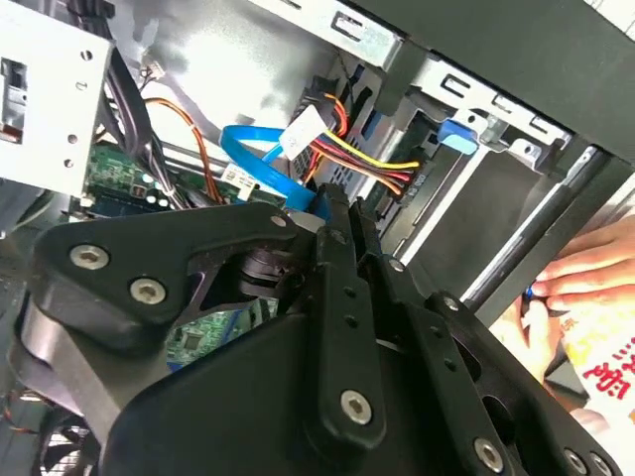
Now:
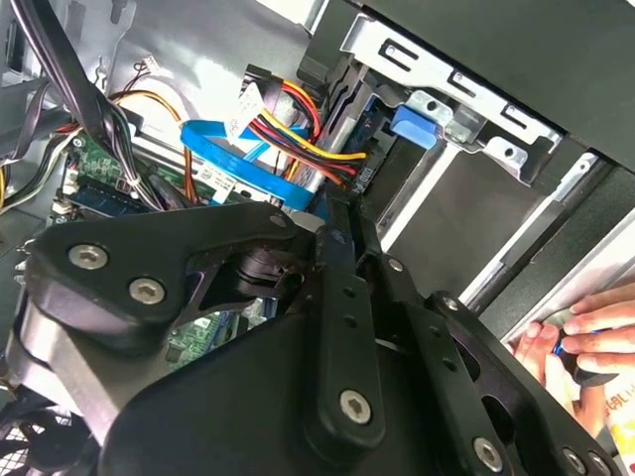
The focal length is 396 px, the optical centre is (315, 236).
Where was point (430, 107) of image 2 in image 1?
[470, 120]
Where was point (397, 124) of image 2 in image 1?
[446, 137]
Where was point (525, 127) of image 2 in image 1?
[546, 132]
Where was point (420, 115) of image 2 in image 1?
[462, 127]
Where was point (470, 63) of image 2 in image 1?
[511, 89]
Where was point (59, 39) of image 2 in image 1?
[125, 76]
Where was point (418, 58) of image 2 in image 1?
[470, 87]
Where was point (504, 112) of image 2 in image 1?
[531, 122]
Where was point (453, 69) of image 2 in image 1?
[496, 93]
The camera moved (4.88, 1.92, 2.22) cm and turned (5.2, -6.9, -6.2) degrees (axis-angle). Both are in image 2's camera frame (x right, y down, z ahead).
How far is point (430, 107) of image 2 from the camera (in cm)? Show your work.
Same point in image 1: (470, 120)
Lens distortion: small
Without the rotation = (470, 120) rotated by (-5.2, 6.9, 6.2) degrees = (534, 173)
Parallax in x = 534 - 430 = 104 px
Pixels from centre = 534 - 315 = 219 px
Depth = (focal length * move right - pixels from centre * move ahead) / parallax = (396 * 4.88 - 219 * 2.22) / 104 = (1932.48 - 486.18) / 104 = 1446.3 / 104 = 13.9 cm
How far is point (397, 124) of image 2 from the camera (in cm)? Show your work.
Same point in image 1: (446, 137)
Lens distortion: small
Without the rotation = (446, 137) rotated by (-5.2, 6.9, 6.2) degrees = (507, 188)
Parallax in x = 507 - 397 = 110 px
Pixels from centre = 507 - 315 = 192 px
Depth = (focal length * move right - pixels from centre * move ahead) / parallax = (396 * 4.88 - 192 * 2.22) / 110 = (1932.48 - 426.24) / 110 = 1506.24 / 110 = 13.7 cm
